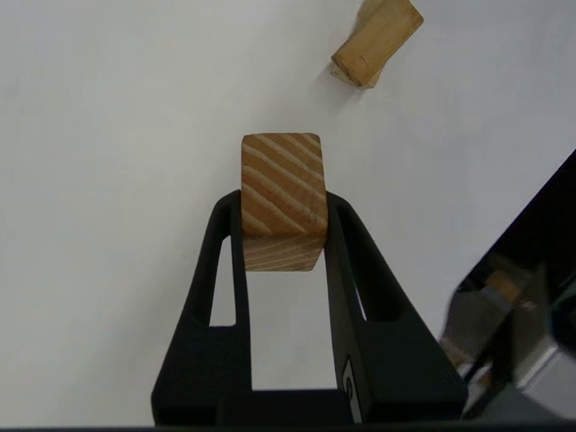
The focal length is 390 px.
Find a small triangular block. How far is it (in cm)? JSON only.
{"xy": [282, 198], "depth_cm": 11.0}
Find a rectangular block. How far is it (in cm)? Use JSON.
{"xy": [377, 41], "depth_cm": 27.3}
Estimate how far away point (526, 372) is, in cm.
35.7
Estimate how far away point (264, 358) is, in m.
0.38
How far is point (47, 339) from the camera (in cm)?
35.5
